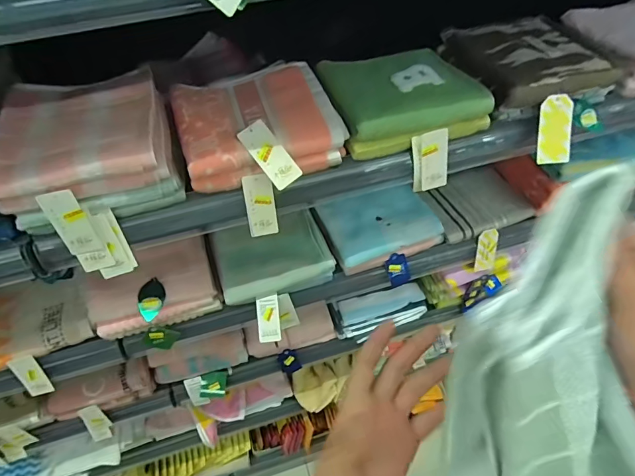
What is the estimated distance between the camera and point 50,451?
2.993 ft

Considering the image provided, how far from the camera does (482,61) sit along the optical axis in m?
0.542

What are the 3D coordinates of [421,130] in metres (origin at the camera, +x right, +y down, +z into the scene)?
(0.129, -0.133, 0.493)

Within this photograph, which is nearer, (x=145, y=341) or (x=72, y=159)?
(x=72, y=159)

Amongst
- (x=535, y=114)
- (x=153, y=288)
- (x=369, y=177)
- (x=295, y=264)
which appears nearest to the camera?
(x=535, y=114)

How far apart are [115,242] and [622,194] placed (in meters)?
0.470

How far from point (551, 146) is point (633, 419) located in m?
0.367

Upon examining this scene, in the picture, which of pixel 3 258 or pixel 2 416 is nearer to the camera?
pixel 3 258

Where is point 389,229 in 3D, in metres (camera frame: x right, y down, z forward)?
(0.126, -0.015, 0.689)

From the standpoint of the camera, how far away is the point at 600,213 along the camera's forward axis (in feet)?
0.691

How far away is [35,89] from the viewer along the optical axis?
1.530 ft

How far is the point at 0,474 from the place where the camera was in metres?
0.961

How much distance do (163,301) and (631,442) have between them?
55.9 centimetres

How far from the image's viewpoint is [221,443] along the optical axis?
49.01 inches

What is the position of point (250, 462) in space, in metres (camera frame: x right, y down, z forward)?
(-0.219, 0.735, 1.258)

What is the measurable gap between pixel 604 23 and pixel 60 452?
137.8cm

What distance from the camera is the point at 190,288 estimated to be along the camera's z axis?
0.599m

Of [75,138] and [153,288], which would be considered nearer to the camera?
[75,138]

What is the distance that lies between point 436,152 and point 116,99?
0.395m

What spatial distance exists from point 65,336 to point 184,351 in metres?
0.231

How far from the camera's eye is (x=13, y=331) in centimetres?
61.9

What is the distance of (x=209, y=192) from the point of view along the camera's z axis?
0.464 m

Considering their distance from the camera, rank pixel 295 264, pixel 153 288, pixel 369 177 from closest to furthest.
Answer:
pixel 153 288, pixel 295 264, pixel 369 177
